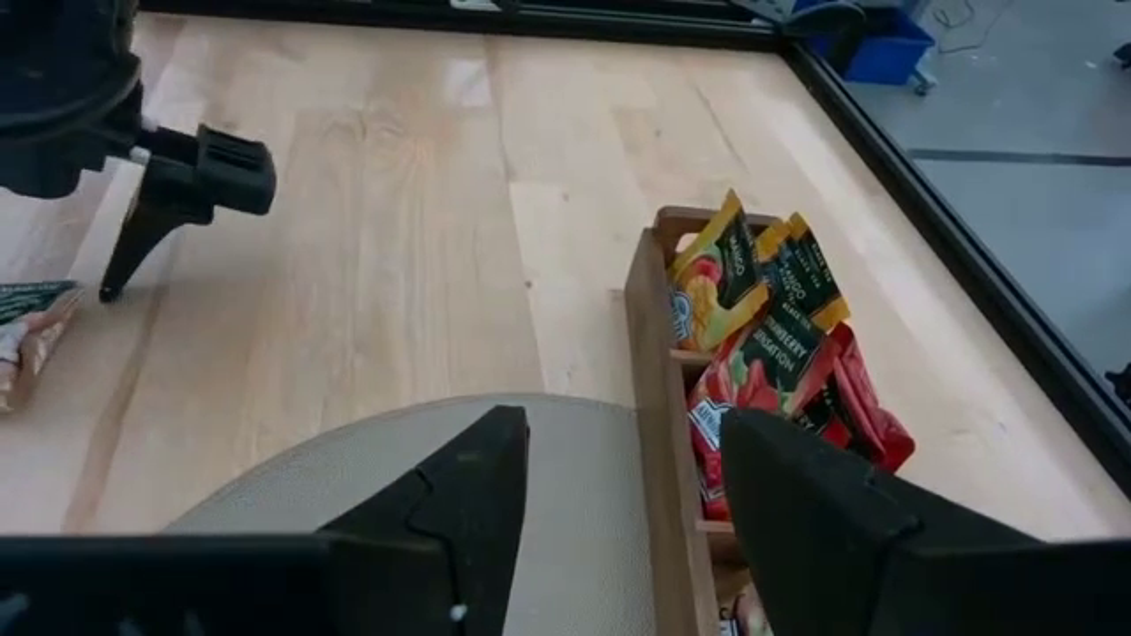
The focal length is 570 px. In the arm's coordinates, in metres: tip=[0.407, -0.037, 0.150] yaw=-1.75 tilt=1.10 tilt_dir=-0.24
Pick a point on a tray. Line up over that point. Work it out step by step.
Tray: at (663, 442)
Spot straight below the gripper: (549, 627)
Gap right in the image ≈ 0.044 m
Gap up in the image ≈ 0.065 m
Image right, in the arm's axes = (cos(yaw), sin(yaw)) = (cos(-1.75), sin(-1.75)) = (-0.178, -0.984)
Image up, in the arm's axes = (-sin(yaw), cos(yaw)) = (0.984, -0.178)
Move = gap right * image right + gap up * image up = 0.044 * (-0.178, -0.984) + 0.065 * (0.984, -0.178) = (0.056, -0.055) m
Target = tip + move = (0.407, -0.037) + (0.056, -0.055) = (0.463, -0.092) m
Distance to move = sqrt(0.056^2 + (-0.055)^2) = 0.078 m
Lined up to begin with (within 0.02 m)? 0.078 >= 0.02, so no
